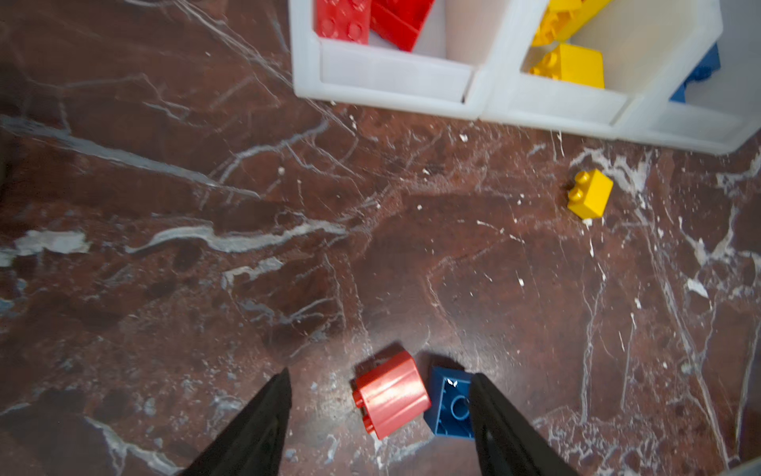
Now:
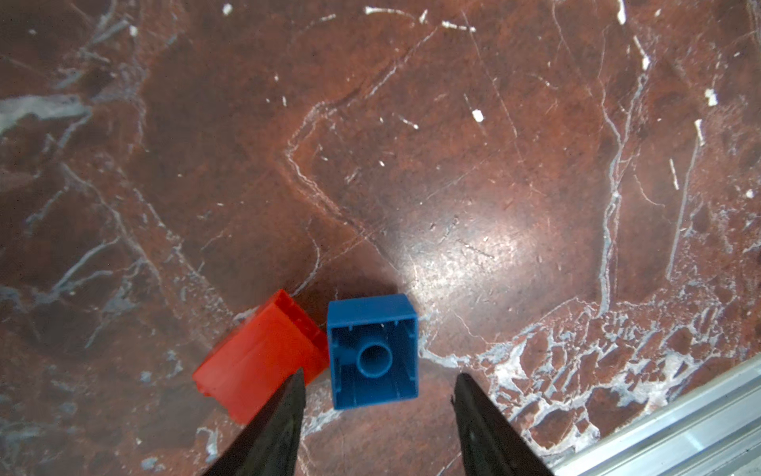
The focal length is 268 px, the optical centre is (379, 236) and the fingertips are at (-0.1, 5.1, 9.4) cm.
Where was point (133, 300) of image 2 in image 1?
[327, 335]
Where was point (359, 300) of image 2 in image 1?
[449, 370]
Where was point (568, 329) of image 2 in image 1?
[561, 428]
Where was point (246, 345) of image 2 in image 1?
[392, 378]
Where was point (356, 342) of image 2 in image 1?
[449, 395]
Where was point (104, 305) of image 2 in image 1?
[311, 333]
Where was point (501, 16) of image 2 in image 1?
[536, 239]
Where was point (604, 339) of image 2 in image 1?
[584, 443]
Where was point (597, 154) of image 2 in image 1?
[580, 318]
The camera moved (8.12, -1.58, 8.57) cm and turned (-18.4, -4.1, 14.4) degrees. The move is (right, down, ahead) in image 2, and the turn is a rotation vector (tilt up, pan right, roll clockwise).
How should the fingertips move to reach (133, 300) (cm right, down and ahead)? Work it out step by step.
Match in image 1: (327, 335)
Lens distortion: small
Without the rotation = (327, 335) rotated by (18.4, 4.1, -14.4) degrees = (363, 252)
Shift in x = 363 - 133 = 230 px
Pixels from centre = 363 - 379 = -16 px
Depth = (focal length * move right - pixels from centre * move ahead) / shift = (268 * 8.12 - (-16) * 8.57) / 230 = (2176.16 - (-137.12)) / 230 = 2313.28 / 230 = 10.1 cm
Right of the camera = (x - centre x) * depth / focal length = (133 - 379) * 10.1 / 268 = -9.3 cm
Down from the camera = (y - centre y) * depth / focal length = (300 - 236) * 10.1 / 268 = 2.4 cm
From the fingertips = (right, down, depth) - fingertips = (-9.3, 2.4, 10.1) - (-0.1, 5.1, 9.4) = (-9.2, -2.7, 0.7) cm
Between the fingers? no
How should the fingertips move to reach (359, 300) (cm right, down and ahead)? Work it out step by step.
Match in image 1: (449, 370)
Lens distortion: small
Without the rotation = (449, 370) rotated by (18.4, 4.1, -14.4) degrees = (482, 255)
Shift in x = 482 - 359 = 123 px
Pixels from centre = 482 - 379 = 103 px
Depth = (focal length * move right - pixels from centre * move ahead) / shift = (268 * 8.12 - 103 * 8.57) / 123 = (2176.16 - 882.71) / 123 = 1293.45 / 123 = 10.5 cm
Right of the camera = (x - centre x) * depth / focal length = (359 - 379) * 10.5 / 268 = -0.8 cm
Down from the camera = (y - centre y) * depth / focal length = (300 - 236) * 10.5 / 268 = 2.5 cm
From the fingertips = (right, down, depth) - fingertips = (-0.8, 2.5, 10.5) - (-0.1, 5.1, 9.4) = (-0.7, -2.6, 1.1) cm
Between the fingers? no
